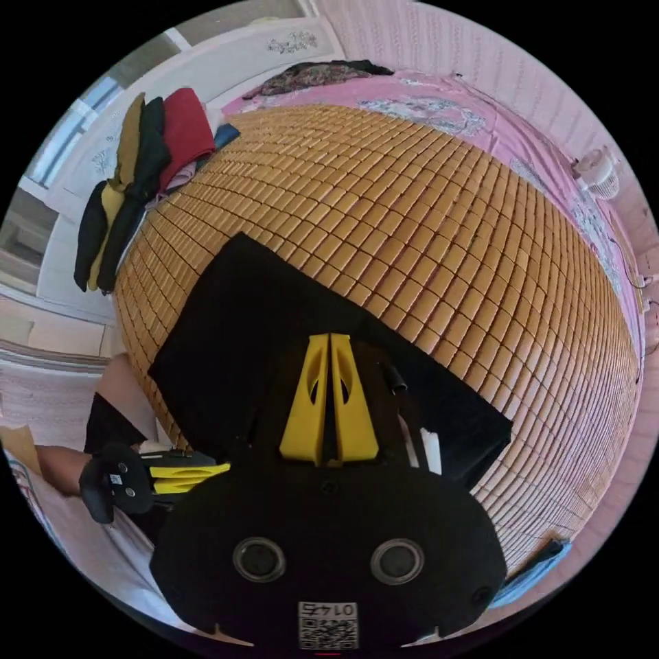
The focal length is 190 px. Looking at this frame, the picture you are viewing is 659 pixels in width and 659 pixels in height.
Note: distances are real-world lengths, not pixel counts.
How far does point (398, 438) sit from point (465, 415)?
0.17m

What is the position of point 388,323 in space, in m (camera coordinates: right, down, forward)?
(0.064, -0.013, 0.206)

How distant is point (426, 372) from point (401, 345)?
0.04 metres

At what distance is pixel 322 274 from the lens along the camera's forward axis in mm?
228

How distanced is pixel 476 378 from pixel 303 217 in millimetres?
302

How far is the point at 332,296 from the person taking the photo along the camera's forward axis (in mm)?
220

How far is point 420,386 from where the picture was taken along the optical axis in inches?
7.35

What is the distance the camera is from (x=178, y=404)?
0.783ft

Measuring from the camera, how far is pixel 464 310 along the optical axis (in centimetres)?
19.0

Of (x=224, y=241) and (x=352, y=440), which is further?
(x=224, y=241)

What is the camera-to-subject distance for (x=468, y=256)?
195mm

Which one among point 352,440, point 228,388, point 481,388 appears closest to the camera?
point 352,440

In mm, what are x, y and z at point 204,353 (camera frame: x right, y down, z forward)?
(-179, 25, 239)

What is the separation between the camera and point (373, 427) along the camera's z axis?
0.215 ft

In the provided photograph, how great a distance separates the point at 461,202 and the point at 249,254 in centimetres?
32.0

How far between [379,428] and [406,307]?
0.17 metres

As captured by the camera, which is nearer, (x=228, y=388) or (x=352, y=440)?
(x=352, y=440)

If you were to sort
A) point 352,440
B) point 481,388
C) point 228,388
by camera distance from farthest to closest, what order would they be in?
point 228,388 > point 481,388 > point 352,440

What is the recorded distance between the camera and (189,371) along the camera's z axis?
241 mm

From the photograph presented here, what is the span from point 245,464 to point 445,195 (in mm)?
351

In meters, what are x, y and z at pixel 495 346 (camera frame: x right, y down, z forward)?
(0.192, 0.012, 0.176)

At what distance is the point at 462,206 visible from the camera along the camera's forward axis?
0.20m
